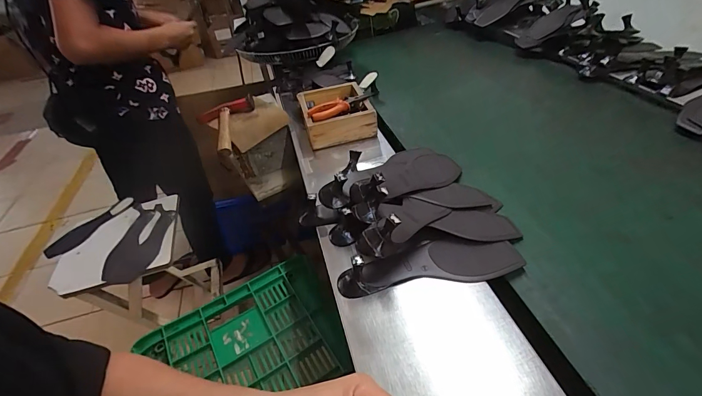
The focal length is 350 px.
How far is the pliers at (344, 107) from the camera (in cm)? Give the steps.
Edge pixels: (307, 113), (373, 94)
Physical size parallel to the image plane: about 15.0 cm
Size in the image = sqrt((373 - 307)^2 + (113 - 94)^2) = 69 px
Depth = focal length * physical size / size in the image = 350 * 15.0 / 69 = 76.1 cm
